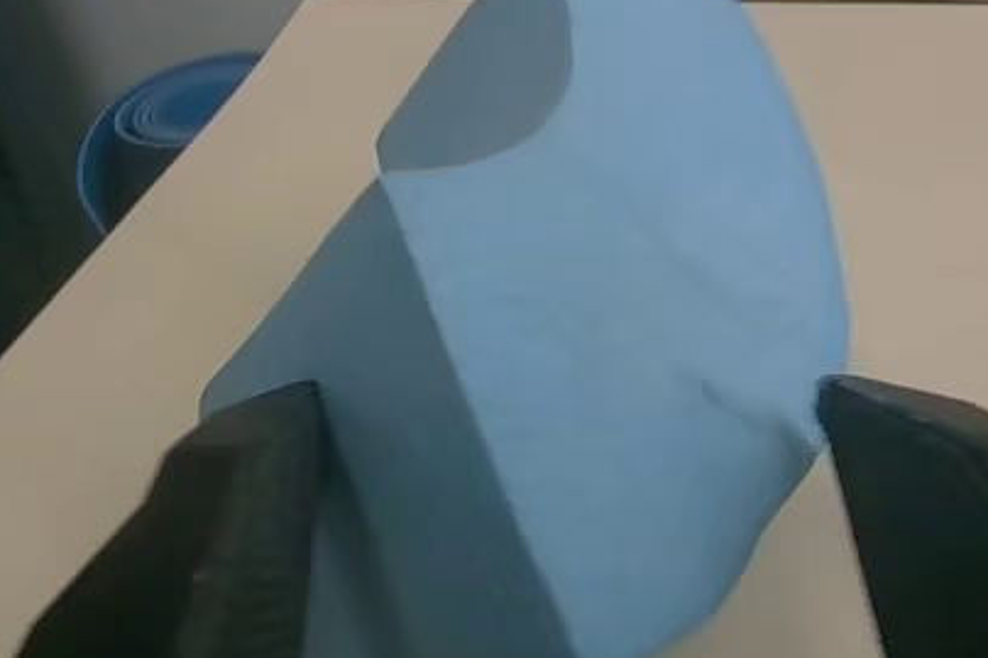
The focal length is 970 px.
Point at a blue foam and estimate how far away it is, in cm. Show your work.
Position in the image: (568, 329)
Opposite edges: (322, 247), (754, 542)
Size in the image = sqrt((754 - 322)**2 + (542 - 247)**2) = 523 px
True size ~ 5.1 cm
Distance = focal length * true size / size in the image = 970 * 5.1 / 523 = 9.5 cm
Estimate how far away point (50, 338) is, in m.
0.19
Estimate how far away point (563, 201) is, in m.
0.10
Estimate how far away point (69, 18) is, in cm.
89.3
